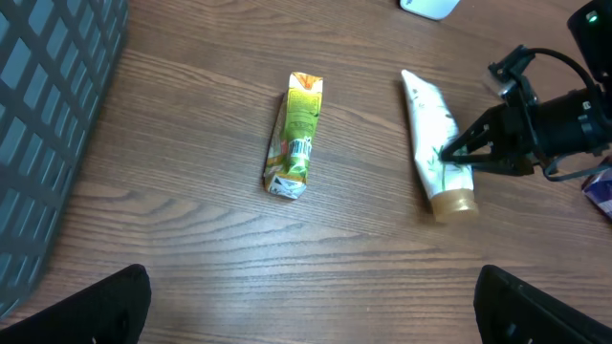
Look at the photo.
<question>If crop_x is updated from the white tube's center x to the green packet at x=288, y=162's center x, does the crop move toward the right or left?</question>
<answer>left</answer>
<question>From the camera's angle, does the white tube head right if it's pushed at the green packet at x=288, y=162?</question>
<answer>no</answer>
